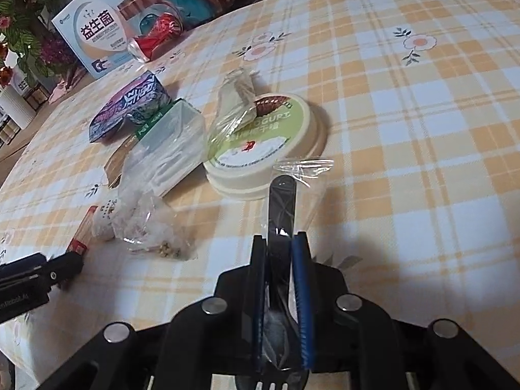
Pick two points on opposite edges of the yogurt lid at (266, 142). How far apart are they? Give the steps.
True size ~ 8.1 cm
Opposite edges: (212, 185), (310, 108)
Size in the image = sqrt((310 - 212)**2 + (185 - 108)**2) = 125 px
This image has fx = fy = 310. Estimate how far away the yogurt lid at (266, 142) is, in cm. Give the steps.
Depth = focal length * true size / size in the image = 310 * 8.1 / 125 = 20.1 cm
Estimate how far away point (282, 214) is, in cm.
13.4
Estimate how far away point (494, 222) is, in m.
0.121
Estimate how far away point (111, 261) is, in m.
0.204
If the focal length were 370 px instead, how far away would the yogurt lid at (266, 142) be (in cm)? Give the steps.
Depth = focal length * true size / size in the image = 370 * 8.1 / 125 = 24.0 cm
